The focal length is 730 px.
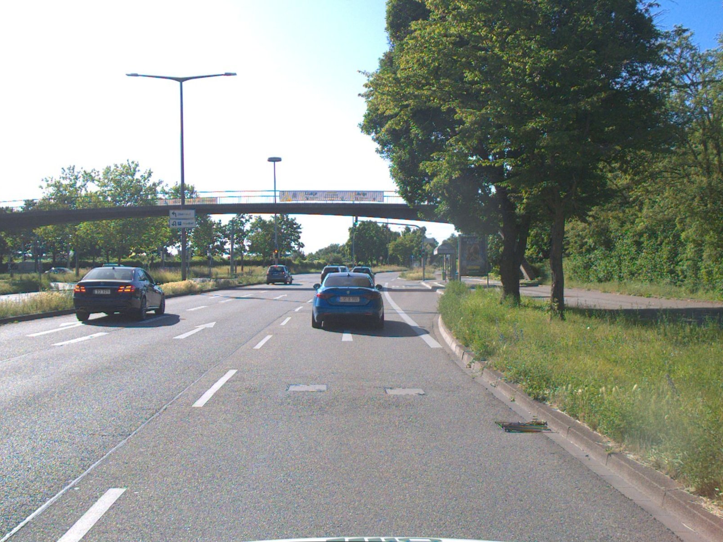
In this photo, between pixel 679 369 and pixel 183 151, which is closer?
pixel 679 369

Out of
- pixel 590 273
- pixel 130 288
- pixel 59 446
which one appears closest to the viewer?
pixel 59 446

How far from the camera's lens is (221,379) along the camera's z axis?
10.4 metres

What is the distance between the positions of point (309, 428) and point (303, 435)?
0.31m

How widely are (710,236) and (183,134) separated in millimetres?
28394

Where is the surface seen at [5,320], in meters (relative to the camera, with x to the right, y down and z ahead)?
(-9.50, 1.25, 19.29)

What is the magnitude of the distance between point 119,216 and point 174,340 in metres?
44.5

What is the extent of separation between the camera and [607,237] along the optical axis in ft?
121

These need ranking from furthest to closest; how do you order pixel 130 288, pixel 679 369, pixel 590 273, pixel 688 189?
pixel 590 273
pixel 688 189
pixel 130 288
pixel 679 369

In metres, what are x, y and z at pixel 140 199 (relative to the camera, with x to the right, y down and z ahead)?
(-20.08, -6.18, 65.87)

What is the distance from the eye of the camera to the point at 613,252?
118 feet

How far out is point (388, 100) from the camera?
58.8 ft

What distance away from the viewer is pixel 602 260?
37353 mm

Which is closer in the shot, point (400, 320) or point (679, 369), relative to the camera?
point (679, 369)

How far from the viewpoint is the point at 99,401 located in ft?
28.0

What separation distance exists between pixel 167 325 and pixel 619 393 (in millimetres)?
15198

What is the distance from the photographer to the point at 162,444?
21.4 ft

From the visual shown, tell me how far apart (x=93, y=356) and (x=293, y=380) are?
4495mm

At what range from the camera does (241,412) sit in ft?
26.3

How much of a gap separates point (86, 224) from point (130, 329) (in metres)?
49.2

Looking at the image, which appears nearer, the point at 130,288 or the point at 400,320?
the point at 130,288

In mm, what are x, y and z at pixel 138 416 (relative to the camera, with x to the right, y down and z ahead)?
(-2371, 1474, 7699)

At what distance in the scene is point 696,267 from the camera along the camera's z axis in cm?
2777
